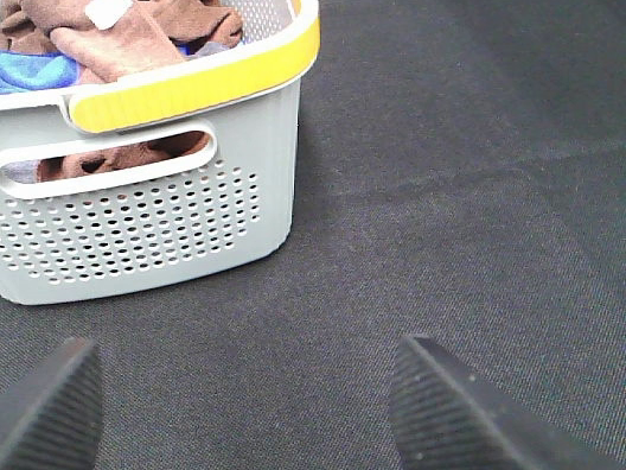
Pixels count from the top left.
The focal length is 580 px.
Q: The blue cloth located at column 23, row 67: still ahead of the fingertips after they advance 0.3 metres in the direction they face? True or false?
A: true
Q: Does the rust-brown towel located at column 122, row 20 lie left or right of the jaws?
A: left
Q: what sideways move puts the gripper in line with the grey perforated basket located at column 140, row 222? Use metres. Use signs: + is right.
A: -0.061
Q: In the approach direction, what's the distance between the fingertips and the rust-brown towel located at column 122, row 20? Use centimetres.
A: 38.9
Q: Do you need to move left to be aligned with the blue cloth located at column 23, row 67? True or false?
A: true
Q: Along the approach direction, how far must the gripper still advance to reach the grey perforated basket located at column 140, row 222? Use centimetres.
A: 23.8
